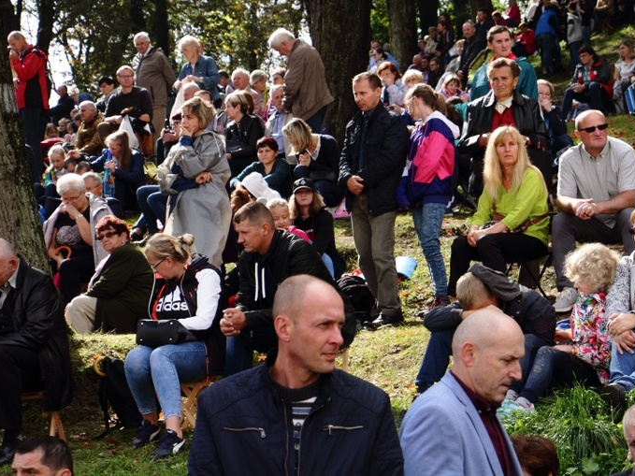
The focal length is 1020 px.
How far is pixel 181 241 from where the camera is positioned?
26.4ft

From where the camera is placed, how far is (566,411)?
6550 millimetres

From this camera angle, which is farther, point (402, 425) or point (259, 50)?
point (259, 50)

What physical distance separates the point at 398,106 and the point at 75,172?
4.73m

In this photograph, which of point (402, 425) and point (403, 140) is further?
point (403, 140)

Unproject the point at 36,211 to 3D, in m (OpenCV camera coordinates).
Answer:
(-2.44, -0.23, 8.93)

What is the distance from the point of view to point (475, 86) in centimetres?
1163

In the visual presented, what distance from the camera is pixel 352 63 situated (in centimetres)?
1451

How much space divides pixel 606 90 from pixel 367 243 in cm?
930

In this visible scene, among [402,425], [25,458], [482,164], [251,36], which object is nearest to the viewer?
[402,425]

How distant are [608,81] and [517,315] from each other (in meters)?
12.0

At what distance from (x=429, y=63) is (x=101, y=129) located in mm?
8705

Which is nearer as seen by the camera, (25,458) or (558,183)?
(25,458)

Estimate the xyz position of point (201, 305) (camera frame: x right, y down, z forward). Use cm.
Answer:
(-87, 50, 767)

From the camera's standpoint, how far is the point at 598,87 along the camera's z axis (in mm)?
17724

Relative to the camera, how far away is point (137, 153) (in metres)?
15.0

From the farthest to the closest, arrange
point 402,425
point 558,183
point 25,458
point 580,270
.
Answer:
point 558,183, point 580,270, point 25,458, point 402,425

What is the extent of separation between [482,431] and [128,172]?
37.0 ft

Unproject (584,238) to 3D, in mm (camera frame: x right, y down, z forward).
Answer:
(2311, 8, 8839)

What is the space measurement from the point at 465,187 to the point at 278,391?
9172 millimetres

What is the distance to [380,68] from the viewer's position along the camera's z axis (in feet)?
47.0

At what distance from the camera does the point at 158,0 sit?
32309 millimetres

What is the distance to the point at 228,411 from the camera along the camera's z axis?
4.20 m
